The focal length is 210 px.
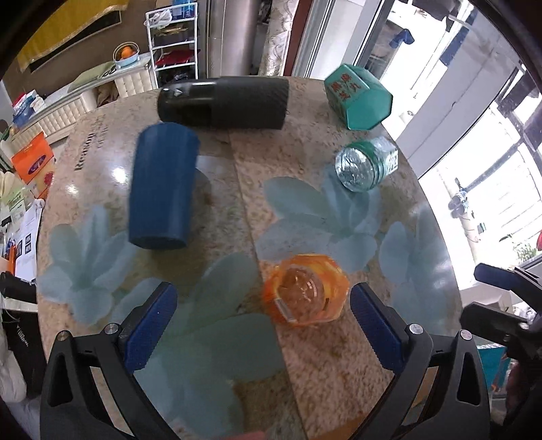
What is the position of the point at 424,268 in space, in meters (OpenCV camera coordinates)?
(0.231, 0.064, 0.236)

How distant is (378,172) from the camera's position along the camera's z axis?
216 millimetres

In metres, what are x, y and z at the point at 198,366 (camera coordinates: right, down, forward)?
(-0.065, 0.136, 0.157)

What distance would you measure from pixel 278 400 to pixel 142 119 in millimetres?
428

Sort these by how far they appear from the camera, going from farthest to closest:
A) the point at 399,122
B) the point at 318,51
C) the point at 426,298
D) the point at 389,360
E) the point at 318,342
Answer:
the point at 399,122 > the point at 318,51 > the point at 426,298 > the point at 318,342 > the point at 389,360

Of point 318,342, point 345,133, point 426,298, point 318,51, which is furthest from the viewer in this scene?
point 318,51

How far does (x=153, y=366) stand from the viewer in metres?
0.148

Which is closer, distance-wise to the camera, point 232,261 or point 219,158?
point 232,261

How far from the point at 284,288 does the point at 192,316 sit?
94 millimetres

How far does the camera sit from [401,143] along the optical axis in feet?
1.966

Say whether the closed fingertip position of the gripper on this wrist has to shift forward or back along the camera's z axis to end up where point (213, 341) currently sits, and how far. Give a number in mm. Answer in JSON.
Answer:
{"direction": "forward", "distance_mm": 40}

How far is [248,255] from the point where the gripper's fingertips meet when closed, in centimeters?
8.1

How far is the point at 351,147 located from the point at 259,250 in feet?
0.532

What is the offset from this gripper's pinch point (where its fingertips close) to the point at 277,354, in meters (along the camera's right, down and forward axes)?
(0.011, 0.091, 0.043)

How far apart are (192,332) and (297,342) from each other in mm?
103

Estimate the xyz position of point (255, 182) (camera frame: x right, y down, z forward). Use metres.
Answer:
(-0.013, -0.051, 0.245)

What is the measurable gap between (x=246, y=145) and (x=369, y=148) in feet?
0.525

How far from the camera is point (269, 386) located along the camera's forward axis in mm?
159

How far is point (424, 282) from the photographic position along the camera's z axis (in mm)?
228

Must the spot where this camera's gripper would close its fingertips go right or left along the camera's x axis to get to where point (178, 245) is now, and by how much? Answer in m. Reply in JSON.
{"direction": "left", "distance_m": 0.084}

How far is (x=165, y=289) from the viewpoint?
9.8 centimetres

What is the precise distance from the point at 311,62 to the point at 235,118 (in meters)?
1.449

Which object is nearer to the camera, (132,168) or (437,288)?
(132,168)

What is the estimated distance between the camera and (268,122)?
0.244m

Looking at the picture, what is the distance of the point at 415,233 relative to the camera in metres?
0.256

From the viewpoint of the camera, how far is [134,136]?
0.251m

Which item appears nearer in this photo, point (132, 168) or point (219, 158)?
point (132, 168)
